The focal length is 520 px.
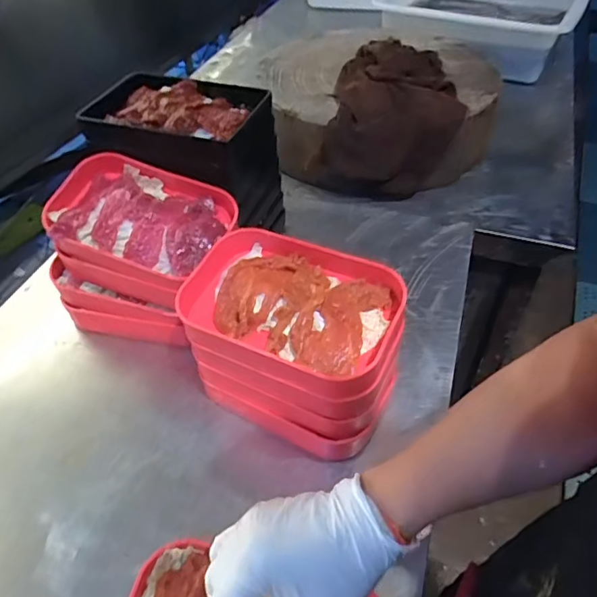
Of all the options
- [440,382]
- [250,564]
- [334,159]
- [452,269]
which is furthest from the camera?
[334,159]

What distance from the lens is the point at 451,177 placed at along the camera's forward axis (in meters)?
0.833

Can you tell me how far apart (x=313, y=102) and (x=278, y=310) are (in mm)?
432

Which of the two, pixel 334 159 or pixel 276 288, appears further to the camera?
pixel 334 159

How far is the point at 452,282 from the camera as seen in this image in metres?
0.643

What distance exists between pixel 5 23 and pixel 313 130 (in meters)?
1.301

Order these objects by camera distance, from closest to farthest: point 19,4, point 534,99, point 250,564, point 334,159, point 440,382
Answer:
point 250,564, point 440,382, point 334,159, point 534,99, point 19,4

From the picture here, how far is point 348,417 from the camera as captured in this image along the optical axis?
441 millimetres

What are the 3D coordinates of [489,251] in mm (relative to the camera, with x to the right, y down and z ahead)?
(269, -66, 735)

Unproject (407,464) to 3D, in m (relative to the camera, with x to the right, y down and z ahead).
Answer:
(0.069, 0.105, 0.331)

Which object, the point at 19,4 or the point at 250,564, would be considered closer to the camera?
the point at 250,564

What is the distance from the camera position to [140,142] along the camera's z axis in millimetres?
554

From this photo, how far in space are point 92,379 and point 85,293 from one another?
0.314ft

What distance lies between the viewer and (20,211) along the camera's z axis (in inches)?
59.98

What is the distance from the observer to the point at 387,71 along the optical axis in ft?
2.452

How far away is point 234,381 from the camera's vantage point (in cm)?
47.9

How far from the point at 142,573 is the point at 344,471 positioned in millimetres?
192

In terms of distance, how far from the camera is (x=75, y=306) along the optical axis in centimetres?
58.7

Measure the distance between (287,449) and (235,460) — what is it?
0.051 metres

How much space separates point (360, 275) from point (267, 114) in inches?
9.90

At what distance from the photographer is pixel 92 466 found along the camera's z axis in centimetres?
49.6

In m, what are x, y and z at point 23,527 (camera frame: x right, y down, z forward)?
(-0.243, 0.202, 0.461)
